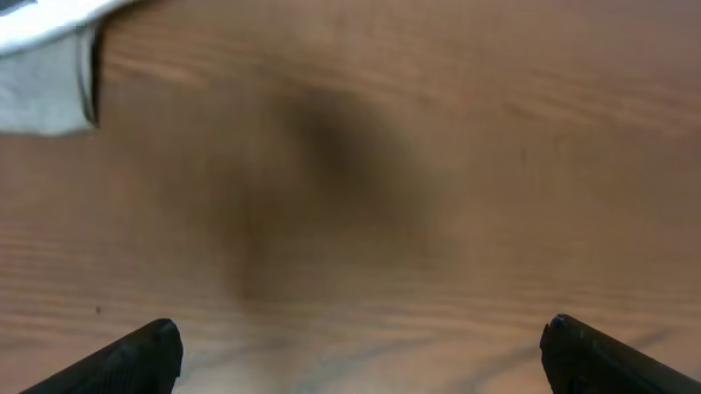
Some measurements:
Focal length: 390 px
Looking through the camera, the grained wooden table at column 456, row 166 is about three hundred seven millimetres away.
Between point column 133, row 253 and point column 231, row 33, the greater distance from the camera belongs to point column 231, row 33.
From where the picture was taken, point column 136, row 45 is about two hundred ninety-three millimetres away.
Measured point to point, the grained wooden table at column 456, row 166 and point column 296, row 71 are one hundred forty-eight millimetres apart.
